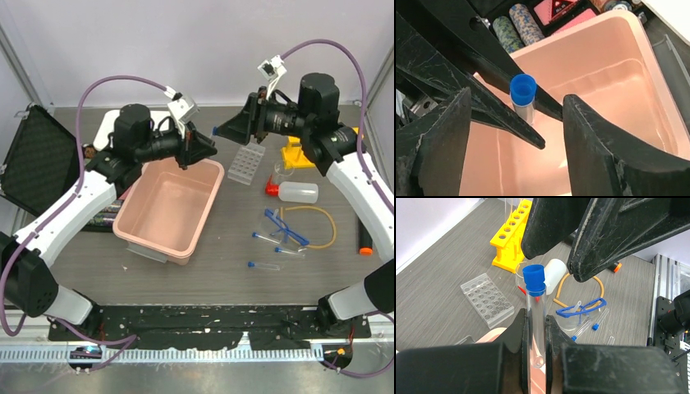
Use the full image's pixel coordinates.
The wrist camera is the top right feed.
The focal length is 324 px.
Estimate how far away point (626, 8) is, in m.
0.542
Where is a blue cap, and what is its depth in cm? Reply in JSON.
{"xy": [523, 89], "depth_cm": 15.9}
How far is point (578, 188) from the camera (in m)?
0.107
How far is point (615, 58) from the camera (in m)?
0.479
